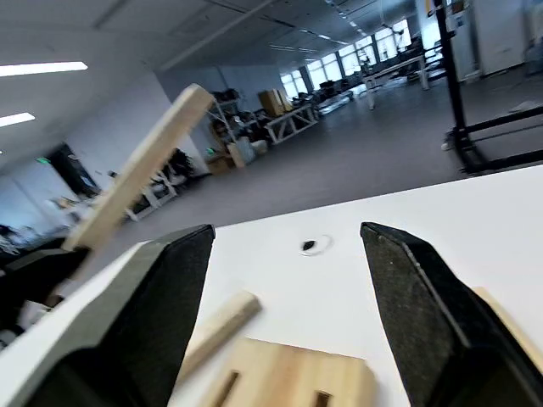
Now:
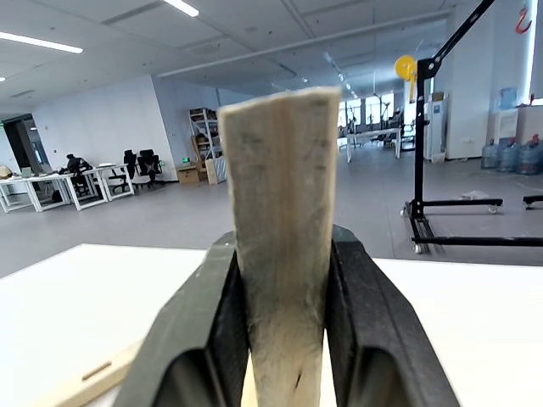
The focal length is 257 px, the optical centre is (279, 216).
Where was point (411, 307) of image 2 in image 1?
on the gripper
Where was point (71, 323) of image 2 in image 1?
hidden
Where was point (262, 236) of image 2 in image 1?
moved
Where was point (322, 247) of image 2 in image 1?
moved
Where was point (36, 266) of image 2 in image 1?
[107, 269]
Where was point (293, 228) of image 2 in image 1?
moved
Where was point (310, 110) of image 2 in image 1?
moved
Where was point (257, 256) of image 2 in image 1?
moved
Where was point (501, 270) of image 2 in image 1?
out of view
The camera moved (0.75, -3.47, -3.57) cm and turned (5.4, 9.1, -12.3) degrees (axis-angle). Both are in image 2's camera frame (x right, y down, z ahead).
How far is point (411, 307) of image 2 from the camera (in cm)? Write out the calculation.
Same point in image 1: it moves with the camera, so can't triangulate
Estimated depth ≈ 5.8 cm
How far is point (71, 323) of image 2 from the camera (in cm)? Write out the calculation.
Same point in image 1: hidden, so can't triangulate
Estimated depth ≈ 42.3 cm
